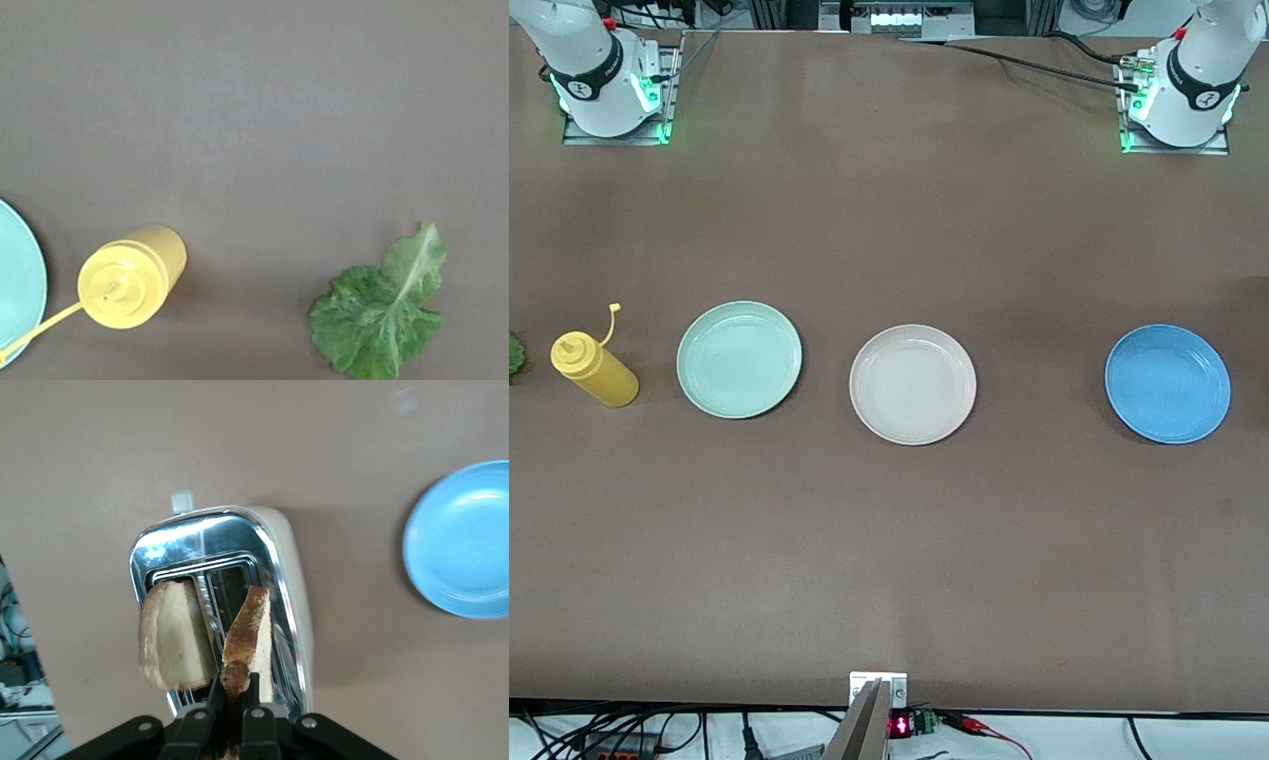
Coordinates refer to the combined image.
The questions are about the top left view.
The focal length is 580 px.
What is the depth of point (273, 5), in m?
0.555
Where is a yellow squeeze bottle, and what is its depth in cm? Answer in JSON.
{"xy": [134, 283], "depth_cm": 40.5}
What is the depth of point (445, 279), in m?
0.579
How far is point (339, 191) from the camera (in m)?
0.571
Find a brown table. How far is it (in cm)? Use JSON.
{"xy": [238, 63], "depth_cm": 56.1}
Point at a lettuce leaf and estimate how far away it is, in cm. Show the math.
Location: (380, 309)
Endpoints: (332, 365), (443, 243)
Size in pixels = sqrt((443 - 332)**2 + (365 - 243)**2) = 165 px
True size ~ 16.4 cm
Depth = focal length * true size / size in pixels = 580 * 16.4 / 165 = 57.6 cm
